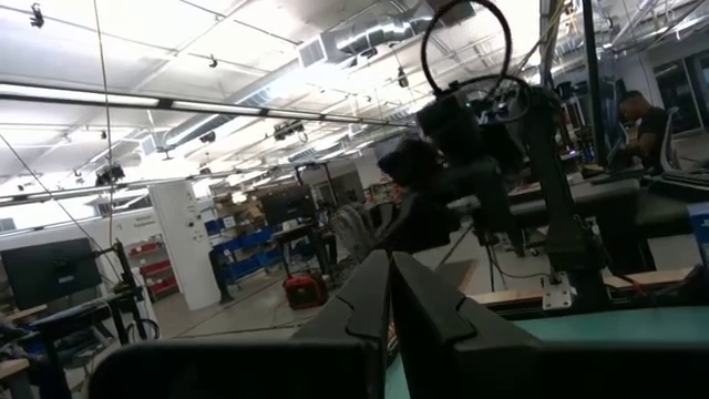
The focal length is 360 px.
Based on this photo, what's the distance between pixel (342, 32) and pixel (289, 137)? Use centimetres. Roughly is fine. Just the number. 219
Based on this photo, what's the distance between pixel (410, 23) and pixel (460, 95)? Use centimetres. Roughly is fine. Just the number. 390
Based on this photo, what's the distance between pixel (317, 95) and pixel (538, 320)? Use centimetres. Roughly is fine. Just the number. 522
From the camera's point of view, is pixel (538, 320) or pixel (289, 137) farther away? pixel (289, 137)
